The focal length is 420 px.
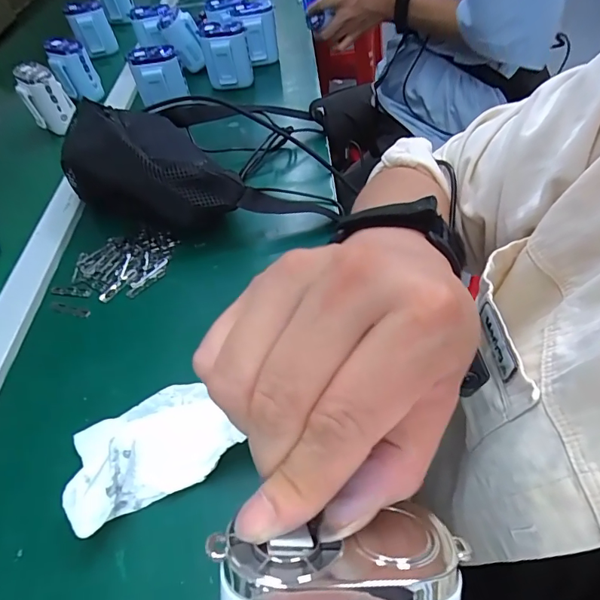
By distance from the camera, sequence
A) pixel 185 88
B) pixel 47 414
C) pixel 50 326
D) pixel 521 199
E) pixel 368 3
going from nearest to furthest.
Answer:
1. pixel 521 199
2. pixel 47 414
3. pixel 50 326
4. pixel 185 88
5. pixel 368 3

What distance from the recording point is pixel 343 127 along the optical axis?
31.92 inches

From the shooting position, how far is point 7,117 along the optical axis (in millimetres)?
895

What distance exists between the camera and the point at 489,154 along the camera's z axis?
26.9cm

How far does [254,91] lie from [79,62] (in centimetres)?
27.1

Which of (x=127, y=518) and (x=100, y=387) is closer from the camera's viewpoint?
(x=127, y=518)

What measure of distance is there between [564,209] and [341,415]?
17.3cm

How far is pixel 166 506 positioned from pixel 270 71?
68.7 centimetres

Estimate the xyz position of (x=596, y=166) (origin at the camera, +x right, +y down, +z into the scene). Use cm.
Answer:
(13.7, -6.2, 19.6)

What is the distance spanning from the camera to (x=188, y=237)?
0.434 metres

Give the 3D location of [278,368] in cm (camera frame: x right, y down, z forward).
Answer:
(-0.6, 1.9, 12.0)

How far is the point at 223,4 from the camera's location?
2.252 feet

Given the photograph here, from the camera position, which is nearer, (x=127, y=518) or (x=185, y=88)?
(x=127, y=518)

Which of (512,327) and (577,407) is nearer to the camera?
(577,407)

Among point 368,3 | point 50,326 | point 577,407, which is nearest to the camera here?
point 577,407

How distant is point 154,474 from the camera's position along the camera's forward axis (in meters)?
0.278

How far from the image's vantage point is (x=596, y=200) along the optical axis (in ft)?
0.652

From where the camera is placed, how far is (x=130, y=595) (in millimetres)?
245

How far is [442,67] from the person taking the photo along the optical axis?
731mm

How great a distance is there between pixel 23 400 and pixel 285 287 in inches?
12.22

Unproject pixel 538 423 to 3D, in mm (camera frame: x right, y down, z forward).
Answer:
(106, 55, 188)

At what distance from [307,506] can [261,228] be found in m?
0.350

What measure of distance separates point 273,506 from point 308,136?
1.628ft
